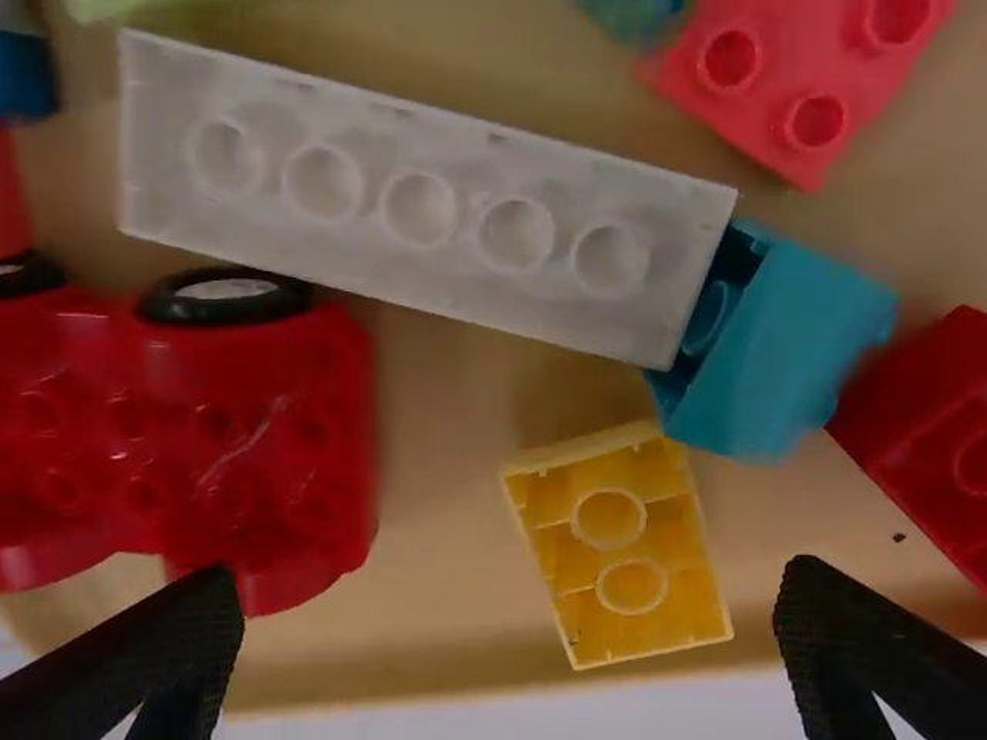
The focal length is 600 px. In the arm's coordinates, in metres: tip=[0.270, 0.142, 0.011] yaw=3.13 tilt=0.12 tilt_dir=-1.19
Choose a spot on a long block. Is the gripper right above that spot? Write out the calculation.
Long block: pixel (418, 216)
Spot straight below the gripper: (514, 525)
Offset right in the image ≈ -0.017 m
Offset up in the image ≈ 0.056 m
Image right, in the arm's axes = (cos(yaw), sin(yaw)) = (cos(3.13), sin(3.13)) = (-1.000, 0.012)
Image up, in the arm's axes = (-sin(yaw), cos(yaw)) = (-0.012, -1.000)
Move = offset right · image right + offset up · image up = -0.017 · (-1.000, 0.012) + 0.056 · (-0.012, -1.000) = (0.016, -0.056) m
Target = tip + move = (0.270, 0.142) + (0.016, -0.056) = (0.286, 0.086) m
Length of the move = √(0.016² + (-0.056)²) = 0.058 m
Lined up (within 0.02 m)? 0.058 ≥ 0.02, so no
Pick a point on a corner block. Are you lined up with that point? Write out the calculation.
Corner block: pixel (787, 347)
Spot straight below the gripper: (514, 525)
Offset right in the image ≈ 0.040 m
Offset up in the image ≈ 0.039 m
Image right, in the arm's axes = (cos(yaw), sin(yaw)) = (cos(3.13), sin(3.13)) = (-1.000, 0.012)
Image up, in the arm's axes = (-sin(yaw), cos(yaw)) = (-0.012, -1.000)
Move = offset right · image right + offset up · image up = 0.040 · (-1.000, 0.012) + 0.039 · (-0.012, -1.000) = (-0.040, -0.039) m
Target = tip + move = (0.270, 0.142) + (-0.040, -0.039) = (0.230, 0.103) m
Length of the move = √((-0.040)² + (-0.039)²) = 0.056 m
Lined up (within 0.02 m)? 0.056 ≥ 0.02, so no
